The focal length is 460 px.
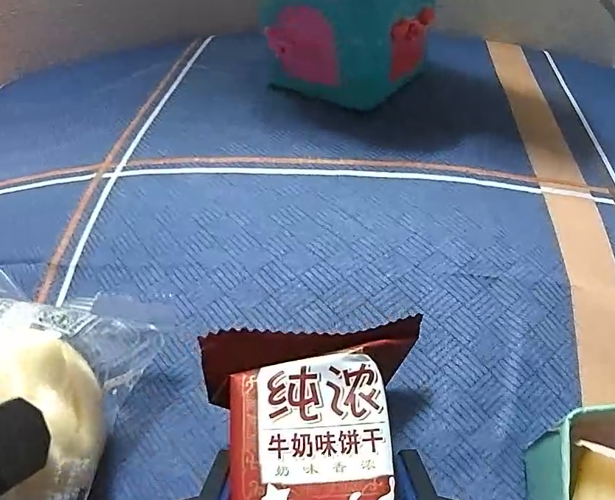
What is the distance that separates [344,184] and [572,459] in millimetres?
132

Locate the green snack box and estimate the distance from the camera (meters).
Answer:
(549, 473), 0.090 meters

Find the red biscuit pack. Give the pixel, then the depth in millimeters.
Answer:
(316, 481), 90 millimeters

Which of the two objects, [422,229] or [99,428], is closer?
[99,428]

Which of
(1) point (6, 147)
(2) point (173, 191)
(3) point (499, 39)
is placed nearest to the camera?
(2) point (173, 191)

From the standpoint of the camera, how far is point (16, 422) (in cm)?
8.6

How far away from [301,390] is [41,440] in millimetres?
67

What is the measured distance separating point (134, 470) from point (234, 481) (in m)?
0.046

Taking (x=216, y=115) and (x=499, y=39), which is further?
(x=499, y=39)

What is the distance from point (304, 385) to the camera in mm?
104

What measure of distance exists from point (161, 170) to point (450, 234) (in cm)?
12.8

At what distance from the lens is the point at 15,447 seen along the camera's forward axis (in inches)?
3.24

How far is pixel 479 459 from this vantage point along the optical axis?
0.367ft

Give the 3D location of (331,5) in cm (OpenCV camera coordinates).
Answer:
(1.0, -10.9, 17.9)

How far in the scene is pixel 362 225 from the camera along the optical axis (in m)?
0.169

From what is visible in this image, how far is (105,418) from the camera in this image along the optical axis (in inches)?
4.71

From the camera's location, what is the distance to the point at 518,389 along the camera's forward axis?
0.124 m

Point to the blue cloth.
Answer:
(305, 237)

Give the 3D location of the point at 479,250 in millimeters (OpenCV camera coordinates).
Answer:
(63, -2, 159)

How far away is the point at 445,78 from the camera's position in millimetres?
242
